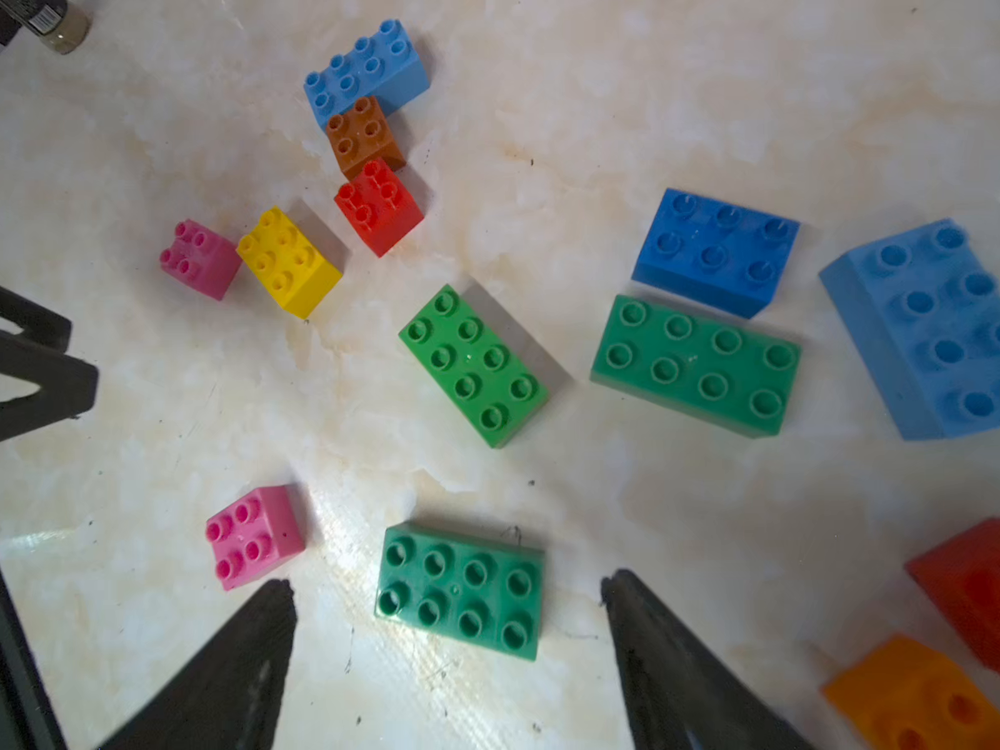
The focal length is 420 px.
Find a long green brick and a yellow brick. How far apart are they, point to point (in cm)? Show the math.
Long green brick: pixel (462, 587), depth ~ 16.2 cm
Yellow brick: pixel (279, 254), depth ~ 22.3 cm
Difference across the image ~ 16.5 cm
Depth difference = 22.3 - 16.2 = 6.1 cm
Straight-line distance = sqrt(difference across the image**2 + depth difference**2) = sqrt(16.5**2 + 6.1**2) = 17.6 cm
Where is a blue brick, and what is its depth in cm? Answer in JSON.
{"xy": [716, 248], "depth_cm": 16.2}
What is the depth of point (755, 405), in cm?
14.9
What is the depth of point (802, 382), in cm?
16.4
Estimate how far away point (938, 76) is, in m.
0.18
